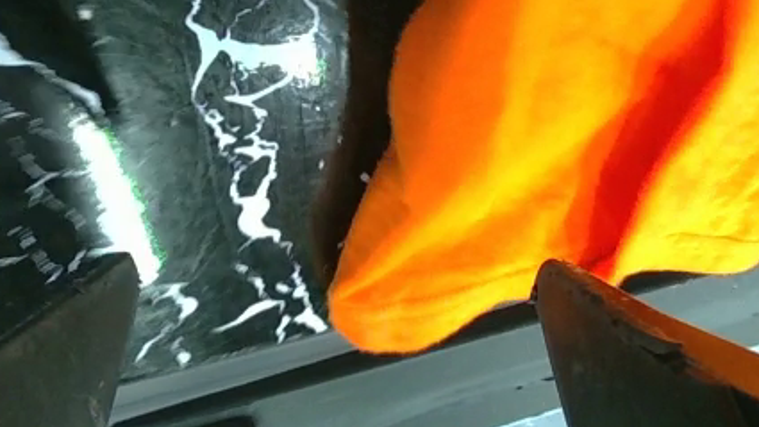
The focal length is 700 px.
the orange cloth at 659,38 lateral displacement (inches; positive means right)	3.0
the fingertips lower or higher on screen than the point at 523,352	higher
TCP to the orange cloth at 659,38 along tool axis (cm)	5.0
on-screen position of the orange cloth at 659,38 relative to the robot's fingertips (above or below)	above
